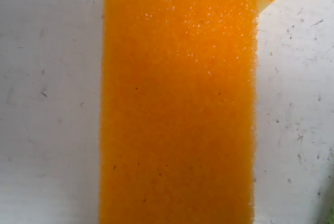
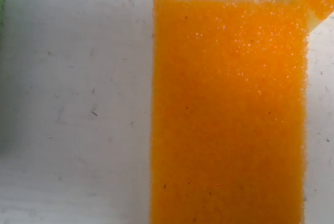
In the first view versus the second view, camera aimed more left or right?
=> Right.
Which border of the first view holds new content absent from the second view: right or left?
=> Right.
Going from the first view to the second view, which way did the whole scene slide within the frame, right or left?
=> Right.
